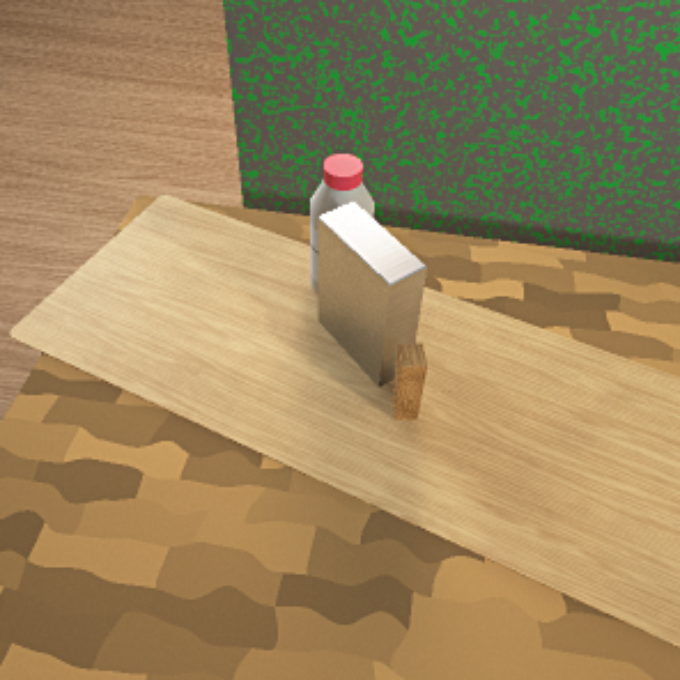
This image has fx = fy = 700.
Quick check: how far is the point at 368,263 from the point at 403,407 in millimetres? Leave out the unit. 113
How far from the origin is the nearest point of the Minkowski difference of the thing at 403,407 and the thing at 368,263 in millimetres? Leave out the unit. 14
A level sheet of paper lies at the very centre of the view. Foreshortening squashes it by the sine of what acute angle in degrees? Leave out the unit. 49
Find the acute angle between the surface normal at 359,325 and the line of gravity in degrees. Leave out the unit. 90
